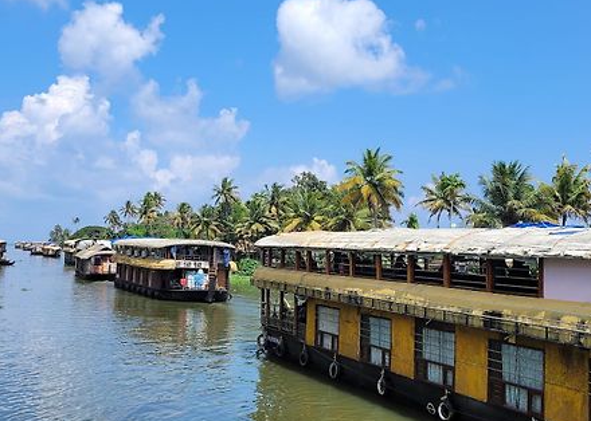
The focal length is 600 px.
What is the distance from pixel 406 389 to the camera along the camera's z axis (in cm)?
1905

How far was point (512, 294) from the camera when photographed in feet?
53.8

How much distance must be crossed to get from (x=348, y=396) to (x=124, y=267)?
48.9m

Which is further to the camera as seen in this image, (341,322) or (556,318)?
(341,322)

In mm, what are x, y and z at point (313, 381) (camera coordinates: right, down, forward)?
(716, 6772, 23433)

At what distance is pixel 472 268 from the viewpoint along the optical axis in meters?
20.2

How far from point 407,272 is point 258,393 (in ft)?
23.5

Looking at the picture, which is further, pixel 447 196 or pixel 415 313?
pixel 447 196

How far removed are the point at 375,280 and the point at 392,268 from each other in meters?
0.80

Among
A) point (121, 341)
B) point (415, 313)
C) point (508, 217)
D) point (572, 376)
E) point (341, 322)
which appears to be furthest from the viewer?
point (508, 217)

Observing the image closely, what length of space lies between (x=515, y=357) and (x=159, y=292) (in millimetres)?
42288

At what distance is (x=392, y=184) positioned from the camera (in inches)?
1993

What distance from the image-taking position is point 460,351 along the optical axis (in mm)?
16994

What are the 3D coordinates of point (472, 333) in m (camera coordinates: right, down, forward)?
(4.91, 3.43, 16.57)

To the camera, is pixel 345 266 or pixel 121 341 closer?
pixel 345 266

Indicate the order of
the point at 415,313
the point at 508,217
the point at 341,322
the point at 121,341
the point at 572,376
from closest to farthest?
the point at 572,376 → the point at 415,313 → the point at 341,322 → the point at 121,341 → the point at 508,217

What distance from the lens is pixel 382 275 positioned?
21.4 meters

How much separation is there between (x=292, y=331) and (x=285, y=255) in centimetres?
366

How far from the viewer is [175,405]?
2001 cm

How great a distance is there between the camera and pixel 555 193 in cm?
4362

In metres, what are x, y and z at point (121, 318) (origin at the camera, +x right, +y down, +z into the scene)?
(-12.12, 7.57, 41.63)

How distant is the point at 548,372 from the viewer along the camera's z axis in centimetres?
1438

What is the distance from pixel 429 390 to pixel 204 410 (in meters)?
7.32
